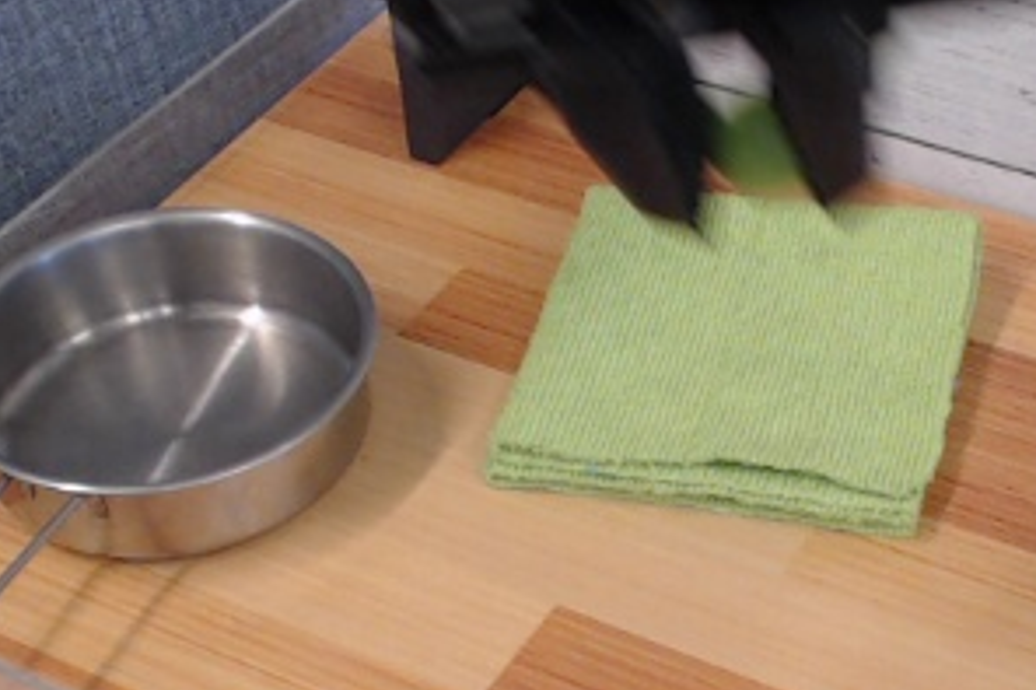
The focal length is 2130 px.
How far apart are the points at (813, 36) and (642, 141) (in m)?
0.038
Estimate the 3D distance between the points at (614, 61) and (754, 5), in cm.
2.3
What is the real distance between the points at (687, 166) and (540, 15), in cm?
4.5
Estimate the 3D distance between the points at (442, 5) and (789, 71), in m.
0.059
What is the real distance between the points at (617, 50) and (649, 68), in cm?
1.7
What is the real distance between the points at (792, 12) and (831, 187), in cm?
4.2
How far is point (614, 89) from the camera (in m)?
0.334
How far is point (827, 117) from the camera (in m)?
0.339
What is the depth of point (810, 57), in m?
0.327
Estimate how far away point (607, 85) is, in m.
0.333
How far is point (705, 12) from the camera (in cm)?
33.2
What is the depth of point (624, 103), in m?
0.337
